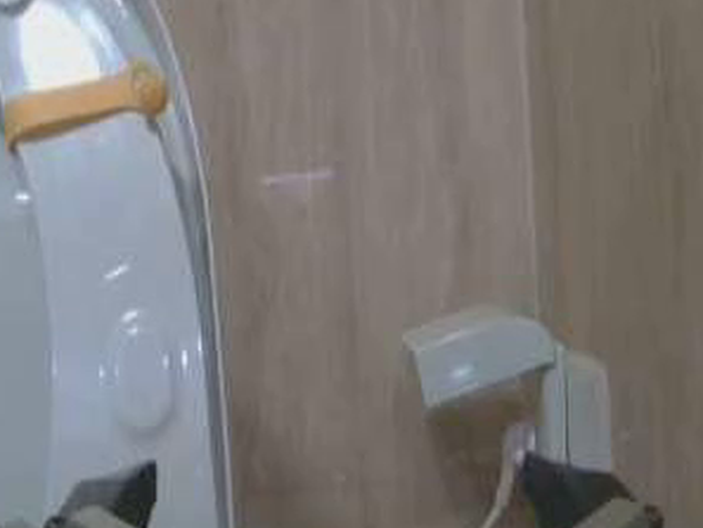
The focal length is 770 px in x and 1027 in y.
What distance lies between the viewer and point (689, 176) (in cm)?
52.0

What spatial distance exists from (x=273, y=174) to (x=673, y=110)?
0.364 m

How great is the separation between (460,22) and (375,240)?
18.6cm

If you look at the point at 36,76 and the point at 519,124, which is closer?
the point at 36,76

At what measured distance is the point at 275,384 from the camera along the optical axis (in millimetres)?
735

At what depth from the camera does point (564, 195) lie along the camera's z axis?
73.2 cm

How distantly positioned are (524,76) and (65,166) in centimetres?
49.5

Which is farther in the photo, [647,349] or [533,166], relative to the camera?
[533,166]

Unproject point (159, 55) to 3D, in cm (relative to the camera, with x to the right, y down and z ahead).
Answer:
(-11.4, -9.3, 44.6)

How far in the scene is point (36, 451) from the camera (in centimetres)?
44.5

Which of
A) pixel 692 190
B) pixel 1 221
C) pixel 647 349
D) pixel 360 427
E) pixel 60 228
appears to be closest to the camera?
pixel 60 228

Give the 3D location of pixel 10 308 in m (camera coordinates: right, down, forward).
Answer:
(-0.208, 0.020, 0.455)

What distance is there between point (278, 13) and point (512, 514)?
425 mm

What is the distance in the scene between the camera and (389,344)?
0.743m

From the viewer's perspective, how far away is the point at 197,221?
16.41 inches

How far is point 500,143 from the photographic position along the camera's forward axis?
76.4cm

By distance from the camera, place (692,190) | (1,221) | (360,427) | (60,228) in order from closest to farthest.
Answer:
1. (60,228)
2. (1,221)
3. (692,190)
4. (360,427)

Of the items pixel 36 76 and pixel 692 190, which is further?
pixel 692 190

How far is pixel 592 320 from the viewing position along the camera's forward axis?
68.2 centimetres

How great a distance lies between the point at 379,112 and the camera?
756 mm

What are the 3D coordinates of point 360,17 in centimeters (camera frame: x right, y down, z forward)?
(0.8, -18.4, 76.1)

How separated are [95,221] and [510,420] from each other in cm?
44.5

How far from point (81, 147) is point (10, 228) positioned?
7.7 cm
